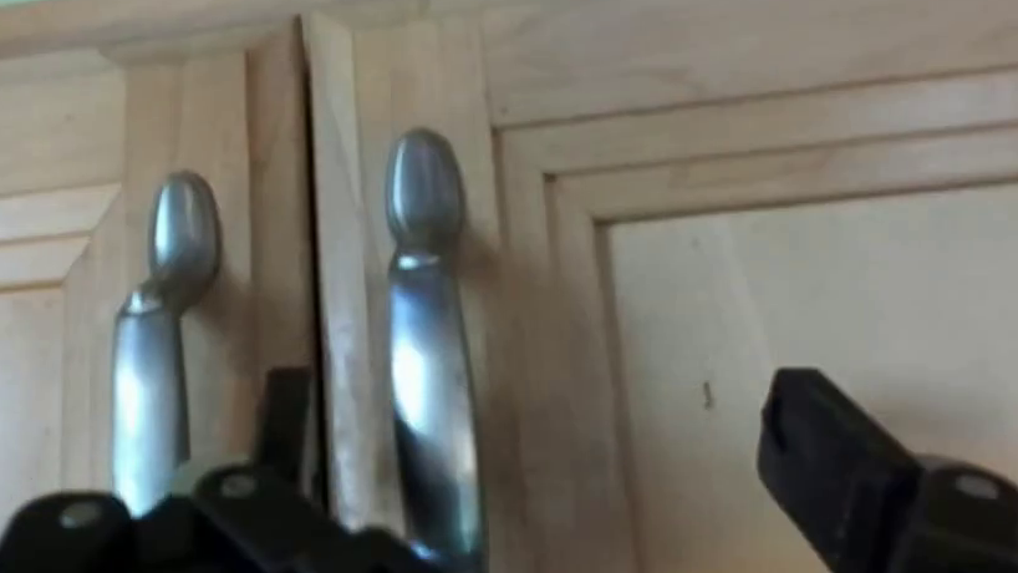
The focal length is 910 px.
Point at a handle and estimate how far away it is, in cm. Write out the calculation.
Location: (434, 409)
Opposite edges: (391, 365), (468, 360)
Size in the image = √((468 − 391)² + (365 − 360)²) = 77 px
Real size ≈ 1.4 cm
Depth = focal length × real size ÷ size in the image = 910 × 1.4 ÷ 77 = 16.5 cm
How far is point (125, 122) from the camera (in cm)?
20.2
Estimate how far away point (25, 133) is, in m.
0.207
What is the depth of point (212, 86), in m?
0.199
